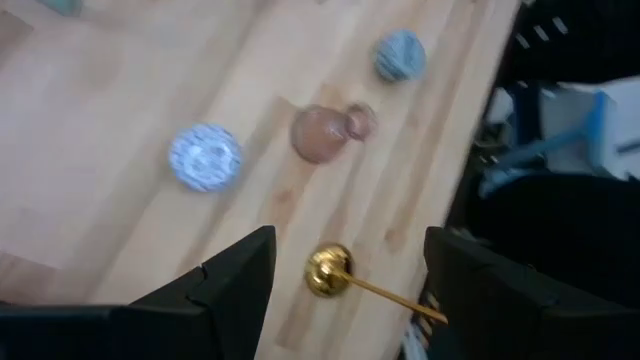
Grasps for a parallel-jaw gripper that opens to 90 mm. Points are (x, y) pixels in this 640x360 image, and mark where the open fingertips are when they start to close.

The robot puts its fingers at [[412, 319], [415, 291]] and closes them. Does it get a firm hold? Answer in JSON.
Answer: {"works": true}

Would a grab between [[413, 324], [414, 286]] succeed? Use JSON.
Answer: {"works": true}

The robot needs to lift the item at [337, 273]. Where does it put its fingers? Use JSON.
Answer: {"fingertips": [[404, 332], [411, 279]]}

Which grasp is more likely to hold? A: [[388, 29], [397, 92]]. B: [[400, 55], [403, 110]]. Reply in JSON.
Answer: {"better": "A", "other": "finger_hits_object"}

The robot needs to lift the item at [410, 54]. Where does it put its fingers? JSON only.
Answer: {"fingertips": [[380, 31], [404, 89]]}

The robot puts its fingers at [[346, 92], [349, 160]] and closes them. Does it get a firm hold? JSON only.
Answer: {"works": true}

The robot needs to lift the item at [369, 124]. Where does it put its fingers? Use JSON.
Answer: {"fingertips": [[339, 98], [353, 152]]}

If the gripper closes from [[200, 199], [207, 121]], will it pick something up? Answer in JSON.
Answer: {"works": true}

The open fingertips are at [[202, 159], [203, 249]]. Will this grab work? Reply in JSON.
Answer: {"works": false, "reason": "finger_hits_object"}

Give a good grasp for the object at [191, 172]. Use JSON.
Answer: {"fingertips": [[183, 120], [220, 197]]}

